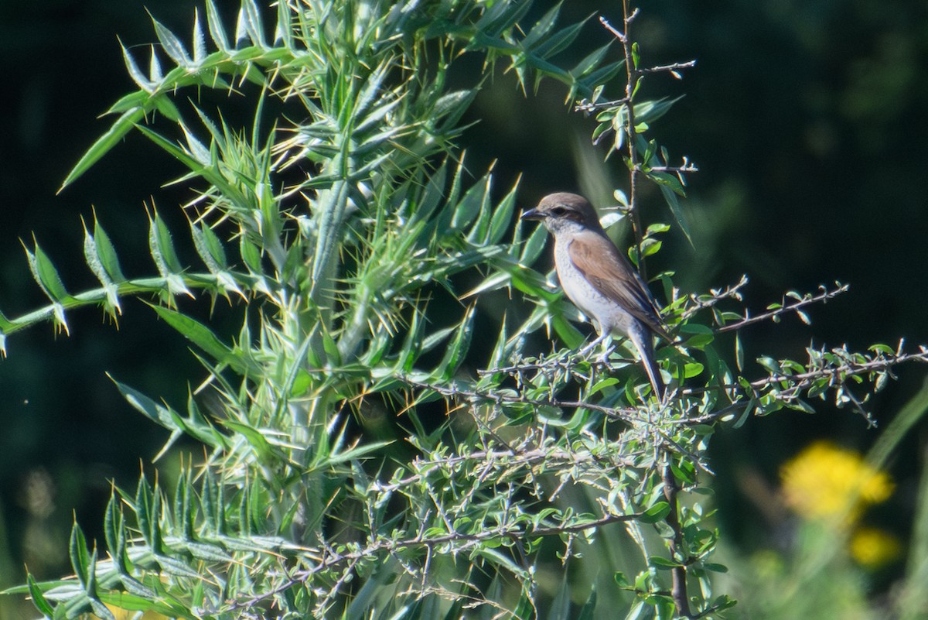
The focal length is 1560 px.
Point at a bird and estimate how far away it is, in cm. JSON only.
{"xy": [602, 278], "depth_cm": 134.0}
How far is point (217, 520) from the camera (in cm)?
84.8
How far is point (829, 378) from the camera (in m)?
0.86
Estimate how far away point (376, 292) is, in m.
0.87
